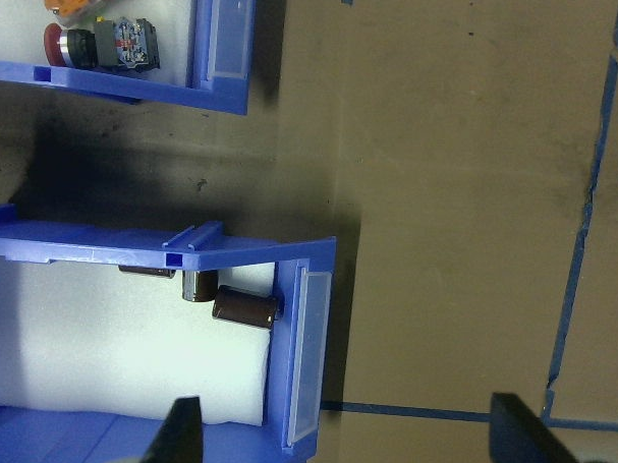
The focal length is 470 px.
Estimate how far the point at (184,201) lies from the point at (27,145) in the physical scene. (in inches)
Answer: 5.8 in.
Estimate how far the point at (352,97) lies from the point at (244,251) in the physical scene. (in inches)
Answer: 7.1 in.
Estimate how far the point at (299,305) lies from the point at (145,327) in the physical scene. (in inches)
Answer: 5.8 in.
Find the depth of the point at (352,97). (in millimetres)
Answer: 417 mm.
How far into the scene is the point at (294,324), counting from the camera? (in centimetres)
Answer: 38.0 cm.
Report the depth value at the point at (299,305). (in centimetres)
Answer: 37.7 cm.
